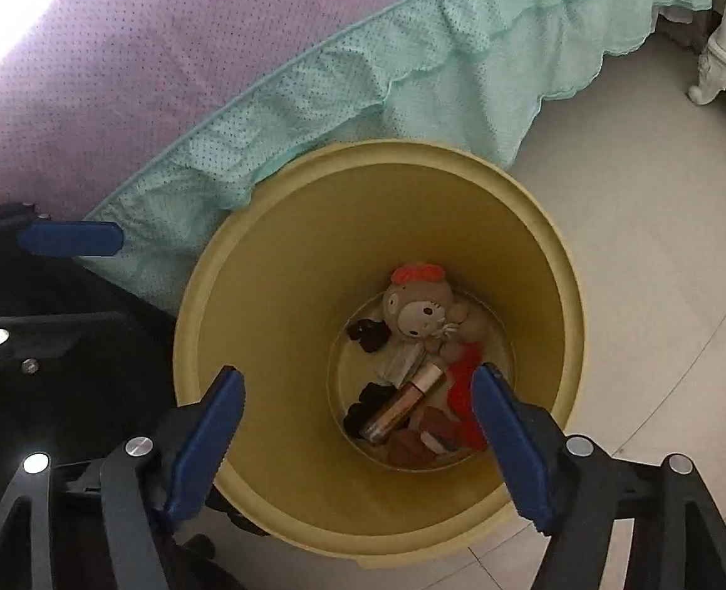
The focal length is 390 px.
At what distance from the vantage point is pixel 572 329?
0.202 metres

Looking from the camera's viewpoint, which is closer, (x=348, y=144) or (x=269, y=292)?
(x=348, y=144)

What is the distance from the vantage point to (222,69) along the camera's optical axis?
20.7cm

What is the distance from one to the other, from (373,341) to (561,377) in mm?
309

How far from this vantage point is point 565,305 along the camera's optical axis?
0.205 metres

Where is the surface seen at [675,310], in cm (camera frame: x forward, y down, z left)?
(40.3, 2.9, -43.3)

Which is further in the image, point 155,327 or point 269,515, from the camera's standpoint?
point 155,327

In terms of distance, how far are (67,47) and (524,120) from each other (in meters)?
0.442

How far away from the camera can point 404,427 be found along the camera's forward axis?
0.450 meters

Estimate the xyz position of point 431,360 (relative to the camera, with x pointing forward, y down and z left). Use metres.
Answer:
(0.447, 0.078, -0.081)

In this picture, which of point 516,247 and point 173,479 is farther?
point 516,247

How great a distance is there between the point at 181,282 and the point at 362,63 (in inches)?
9.55

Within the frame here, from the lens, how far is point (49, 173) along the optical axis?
0.587 ft

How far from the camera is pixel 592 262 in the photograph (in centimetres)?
45.7

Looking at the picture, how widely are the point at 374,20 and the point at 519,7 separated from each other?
16.1 centimetres

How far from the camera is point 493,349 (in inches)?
16.34

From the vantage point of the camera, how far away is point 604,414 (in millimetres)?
396

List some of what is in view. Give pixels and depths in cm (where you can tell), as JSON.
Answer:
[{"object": "small brown bottle", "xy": [404, 405], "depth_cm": 44.5}, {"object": "purple dotted cover", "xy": [232, 7], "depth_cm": 17.2}, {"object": "yellow bin", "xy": [294, 239], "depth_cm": 35.1}, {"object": "mint frill", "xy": [420, 51], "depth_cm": 26.6}, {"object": "plush toy", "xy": [416, 311], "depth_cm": 41.3}, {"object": "red cloth", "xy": [463, 389]}]
